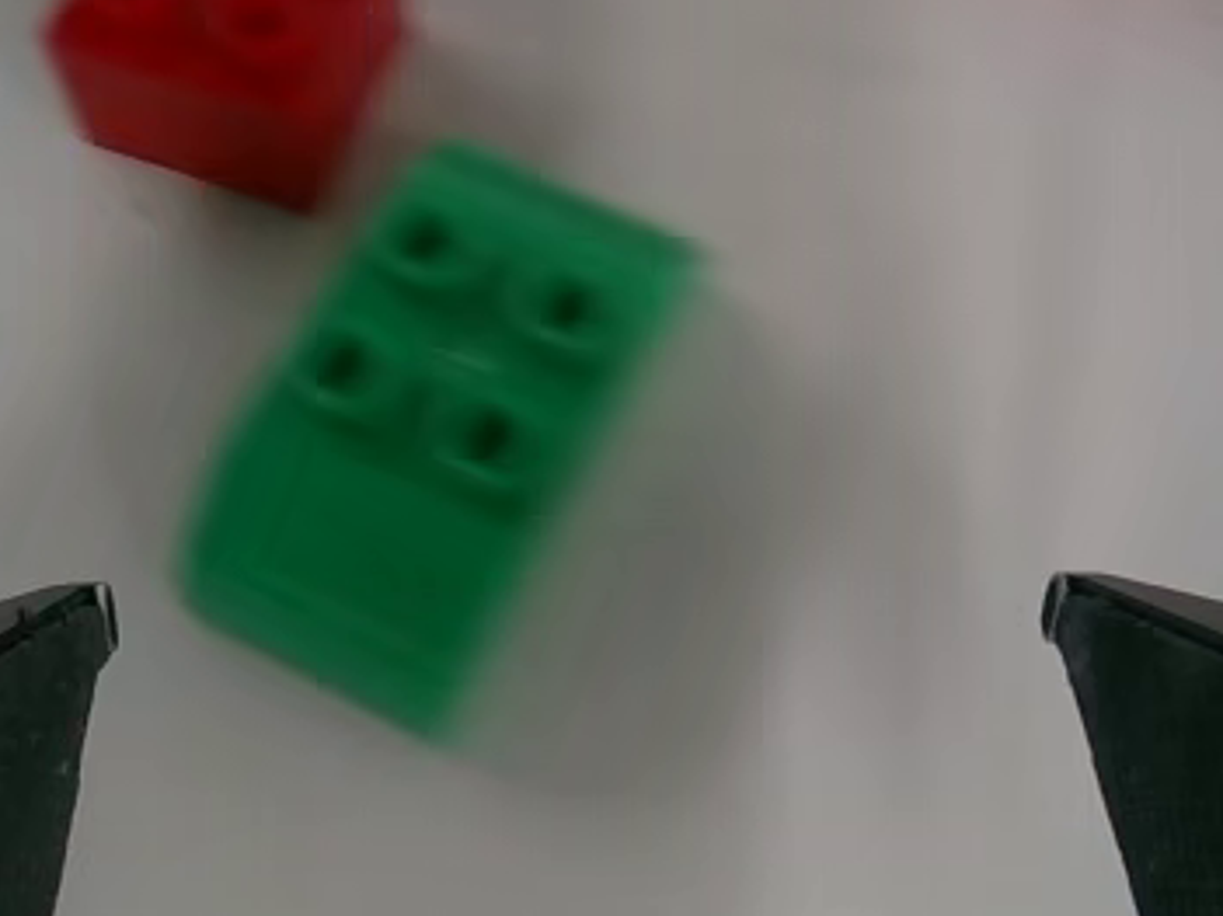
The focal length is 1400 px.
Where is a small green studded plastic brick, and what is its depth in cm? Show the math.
Pixel: (405, 461)
Edges: (295, 663), (558, 188)
Apparent size = √((558 - 295)² + (663 - 188)²) = 543 px
Physical size ≈ 5.8 cm
Distance = focal length × physical size / apparent size = 1400 × 5.8 / 543 = 15.0 cm
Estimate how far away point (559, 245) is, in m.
0.146
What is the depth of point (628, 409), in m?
0.157
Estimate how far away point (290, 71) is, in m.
0.154
